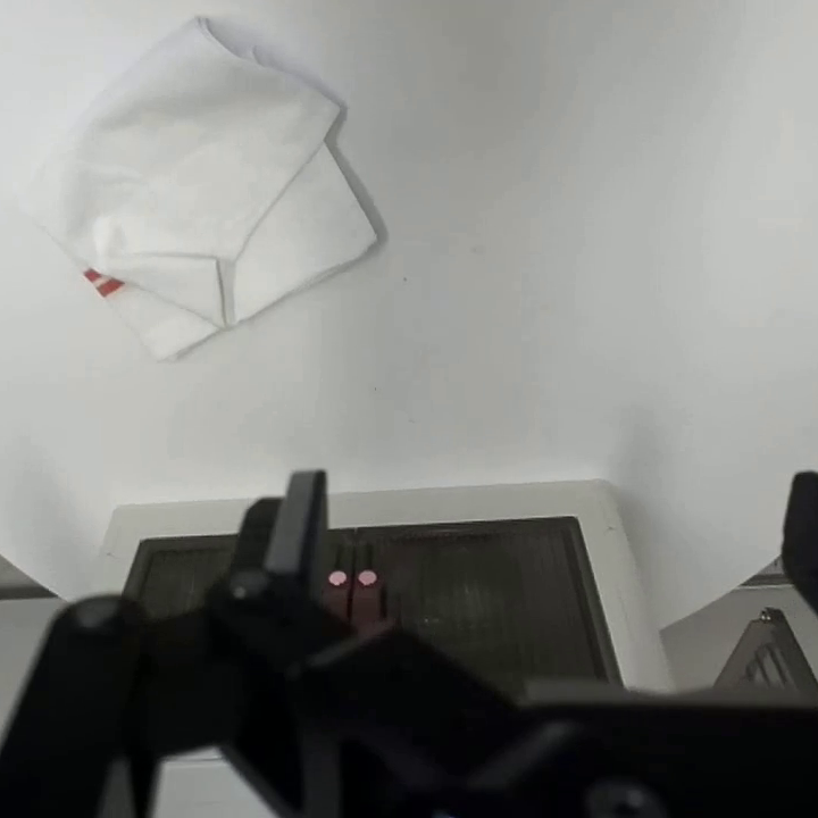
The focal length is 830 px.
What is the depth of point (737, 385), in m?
0.735
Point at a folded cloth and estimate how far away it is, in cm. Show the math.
Pixel: (201, 170)
Endpoints: (120, 77), (296, 291)
Apparent size = sqrt((296 - 120)**2 + (291 - 77)**2) = 277 px
Physical size ~ 20.4 cm
Distance = focal length * physical size / apparent size = 830 * 20.4 / 277 = 61.1 cm
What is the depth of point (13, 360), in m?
0.752
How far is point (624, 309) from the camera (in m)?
0.702
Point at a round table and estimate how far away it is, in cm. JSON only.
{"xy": [633, 228], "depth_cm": 66.2}
